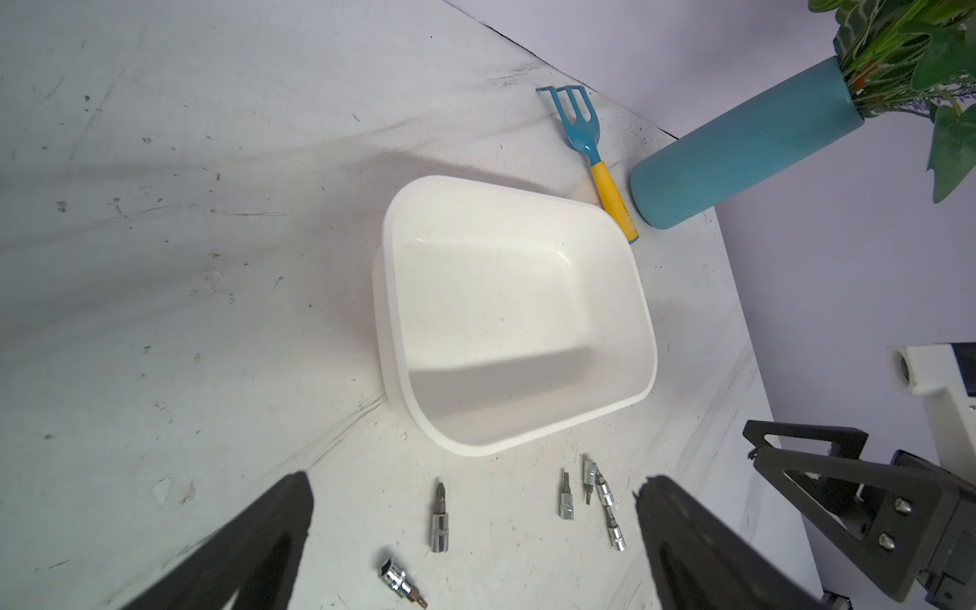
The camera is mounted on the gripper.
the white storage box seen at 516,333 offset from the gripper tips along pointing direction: 20.1 cm.
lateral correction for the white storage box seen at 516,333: Right.
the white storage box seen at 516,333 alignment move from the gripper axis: Right by 3.3 cm / down by 7.7 cm.
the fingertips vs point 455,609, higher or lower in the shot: Higher.
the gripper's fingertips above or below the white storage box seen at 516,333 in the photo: Below.
